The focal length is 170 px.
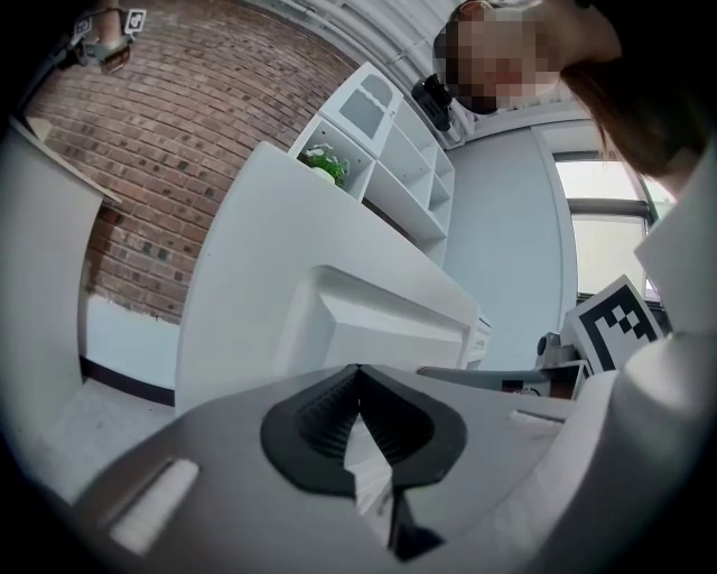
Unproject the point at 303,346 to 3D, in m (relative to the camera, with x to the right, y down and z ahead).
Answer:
(-0.035, 0.039, 0.099)

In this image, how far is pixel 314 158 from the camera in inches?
19.84

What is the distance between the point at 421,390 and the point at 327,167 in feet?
2.24

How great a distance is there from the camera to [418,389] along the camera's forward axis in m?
0.07

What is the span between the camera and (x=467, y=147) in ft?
4.69

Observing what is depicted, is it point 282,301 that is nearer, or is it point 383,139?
point 282,301

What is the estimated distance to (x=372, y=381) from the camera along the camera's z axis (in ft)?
0.28

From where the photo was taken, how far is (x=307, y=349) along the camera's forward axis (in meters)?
0.10

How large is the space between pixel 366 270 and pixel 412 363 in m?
0.10

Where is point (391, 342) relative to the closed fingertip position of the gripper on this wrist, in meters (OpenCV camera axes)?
(0.019, -0.006, 0.022)

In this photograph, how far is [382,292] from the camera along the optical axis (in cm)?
12.5

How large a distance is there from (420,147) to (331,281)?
4.686ft

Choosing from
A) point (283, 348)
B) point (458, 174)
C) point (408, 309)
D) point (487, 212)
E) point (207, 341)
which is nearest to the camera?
point (207, 341)

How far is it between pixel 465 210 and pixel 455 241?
0.33 m

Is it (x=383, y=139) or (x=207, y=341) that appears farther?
(x=383, y=139)

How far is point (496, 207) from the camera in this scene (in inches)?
43.70

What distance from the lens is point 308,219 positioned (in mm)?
95

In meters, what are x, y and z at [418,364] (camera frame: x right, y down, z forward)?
(0.057, 0.077, 0.148)

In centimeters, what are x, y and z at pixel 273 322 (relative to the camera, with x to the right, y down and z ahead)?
(-4.8, 2.2, 8.8)

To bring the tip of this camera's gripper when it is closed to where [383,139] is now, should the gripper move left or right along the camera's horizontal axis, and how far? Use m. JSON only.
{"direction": "right", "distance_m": 0.102}

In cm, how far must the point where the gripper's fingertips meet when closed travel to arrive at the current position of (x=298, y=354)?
4.8

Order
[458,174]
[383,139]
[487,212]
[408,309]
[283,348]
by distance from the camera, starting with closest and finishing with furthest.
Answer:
[283,348], [408,309], [383,139], [487,212], [458,174]

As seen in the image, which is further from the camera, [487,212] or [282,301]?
[487,212]

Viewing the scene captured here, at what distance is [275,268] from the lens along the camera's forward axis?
3.44 inches

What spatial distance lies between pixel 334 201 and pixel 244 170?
5.7 cm

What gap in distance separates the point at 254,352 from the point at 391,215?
1081 mm

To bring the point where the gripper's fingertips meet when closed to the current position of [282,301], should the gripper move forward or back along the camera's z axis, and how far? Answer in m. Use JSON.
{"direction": "back", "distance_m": 0.019}
